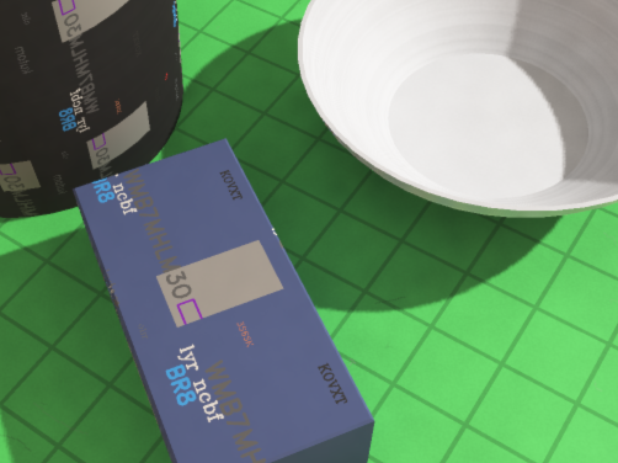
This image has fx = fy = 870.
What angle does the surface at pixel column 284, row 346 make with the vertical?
Approximately 90°.
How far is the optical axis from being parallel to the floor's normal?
Approximately 37°.
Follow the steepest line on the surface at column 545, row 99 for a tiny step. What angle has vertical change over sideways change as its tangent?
Approximately 0°.
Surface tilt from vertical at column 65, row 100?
Approximately 2°.
